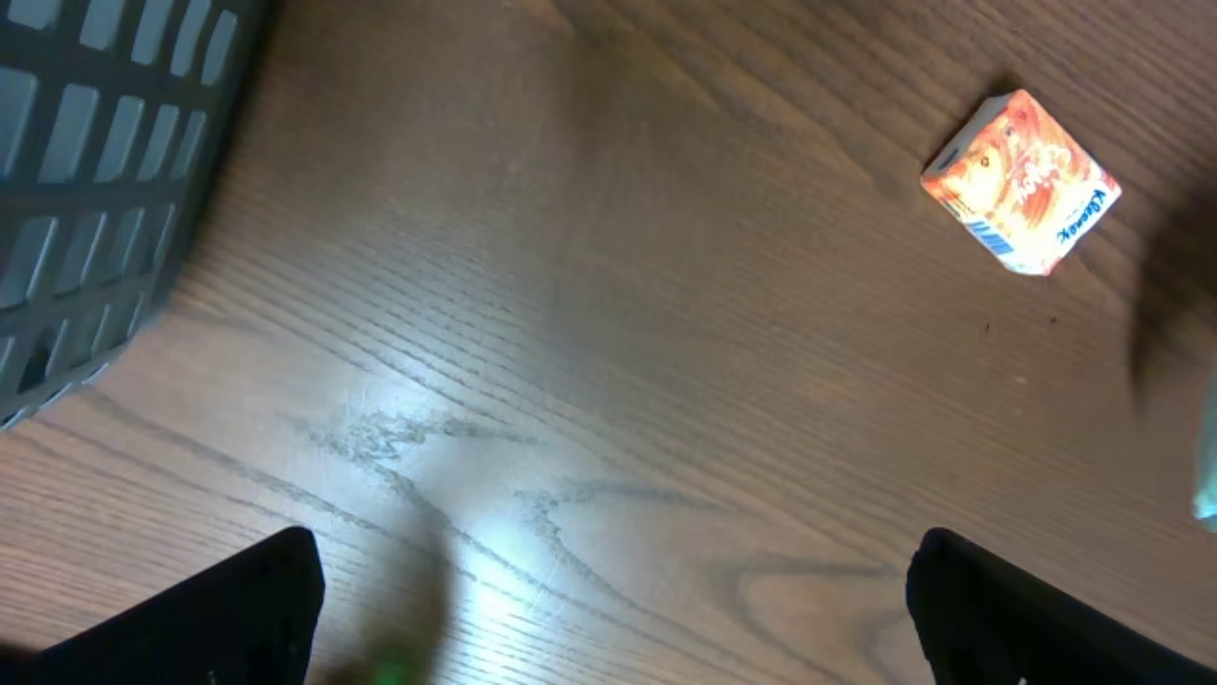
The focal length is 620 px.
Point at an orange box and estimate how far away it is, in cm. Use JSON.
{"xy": [1016, 179], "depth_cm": 27.9}
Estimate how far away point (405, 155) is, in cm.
27.3
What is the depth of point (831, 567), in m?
0.35
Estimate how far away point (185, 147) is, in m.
0.22
